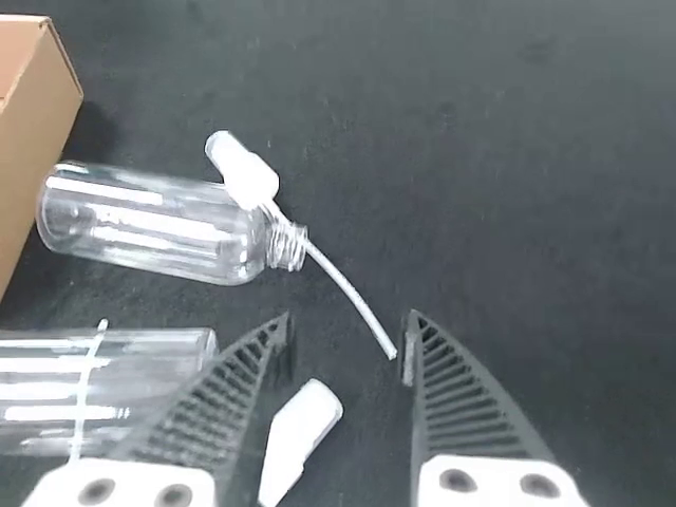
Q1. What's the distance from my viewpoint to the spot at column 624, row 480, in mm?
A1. 174 millimetres

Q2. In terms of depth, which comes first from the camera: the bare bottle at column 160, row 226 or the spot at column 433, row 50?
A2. The bare bottle at column 160, row 226

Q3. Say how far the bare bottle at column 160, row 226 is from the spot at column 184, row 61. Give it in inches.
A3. 6.0 inches

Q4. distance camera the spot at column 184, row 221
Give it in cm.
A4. 20.3 centimetres

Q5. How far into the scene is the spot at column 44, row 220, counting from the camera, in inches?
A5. 8.0 inches

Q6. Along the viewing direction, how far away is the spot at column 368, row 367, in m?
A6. 0.197 metres

